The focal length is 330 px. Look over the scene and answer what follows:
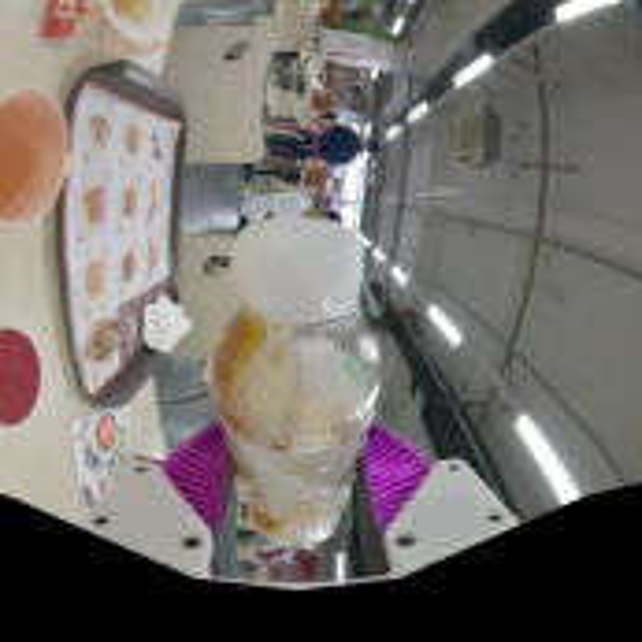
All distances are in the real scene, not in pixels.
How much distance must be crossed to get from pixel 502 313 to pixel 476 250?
1.164 metres

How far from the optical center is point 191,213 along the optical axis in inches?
96.36

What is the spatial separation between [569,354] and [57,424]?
3766 mm

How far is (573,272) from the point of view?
8.552 feet

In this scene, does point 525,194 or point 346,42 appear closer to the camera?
point 525,194

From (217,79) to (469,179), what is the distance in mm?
5145

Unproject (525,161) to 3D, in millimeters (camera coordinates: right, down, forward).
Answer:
(2704, -1972, 3179)

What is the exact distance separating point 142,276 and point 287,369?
428mm

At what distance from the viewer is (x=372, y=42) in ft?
16.440

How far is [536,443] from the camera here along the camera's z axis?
2.013m

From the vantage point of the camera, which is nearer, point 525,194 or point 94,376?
point 94,376

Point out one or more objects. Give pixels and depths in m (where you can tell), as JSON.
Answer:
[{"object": "dark red round coaster", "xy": [9, 369]}, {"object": "small printed card", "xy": [102, 439], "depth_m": 0.347}, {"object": "orange cup", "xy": [20, 154]}, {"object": "clear plastic bottle", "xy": [295, 384]}]

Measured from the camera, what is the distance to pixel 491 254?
4.159 metres

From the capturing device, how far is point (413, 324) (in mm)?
6892

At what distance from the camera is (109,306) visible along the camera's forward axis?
0.345 m

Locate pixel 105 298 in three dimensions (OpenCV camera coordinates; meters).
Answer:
(-0.263, -0.023, 0.335)

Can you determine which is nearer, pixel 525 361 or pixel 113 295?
pixel 113 295

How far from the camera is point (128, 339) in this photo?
40.4cm
